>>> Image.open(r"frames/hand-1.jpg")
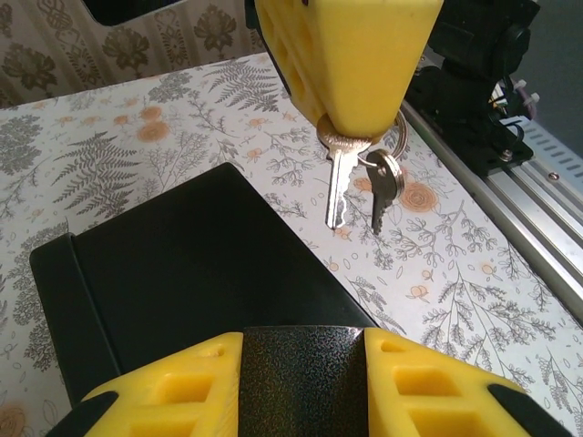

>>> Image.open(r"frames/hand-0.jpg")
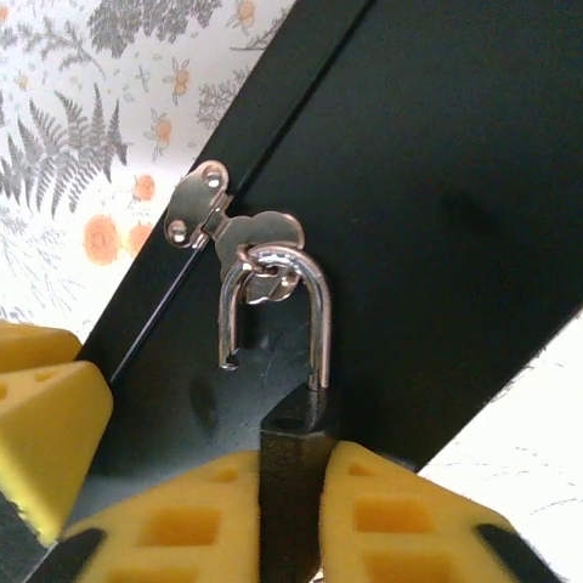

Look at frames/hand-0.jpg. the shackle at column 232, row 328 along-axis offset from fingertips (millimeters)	26
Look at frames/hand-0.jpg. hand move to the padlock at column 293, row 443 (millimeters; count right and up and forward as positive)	[1, 18, -12]
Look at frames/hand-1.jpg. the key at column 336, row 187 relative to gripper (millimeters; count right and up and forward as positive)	[9, 39, 16]
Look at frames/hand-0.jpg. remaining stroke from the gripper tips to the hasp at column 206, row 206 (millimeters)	41
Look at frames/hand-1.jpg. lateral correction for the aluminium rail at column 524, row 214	right
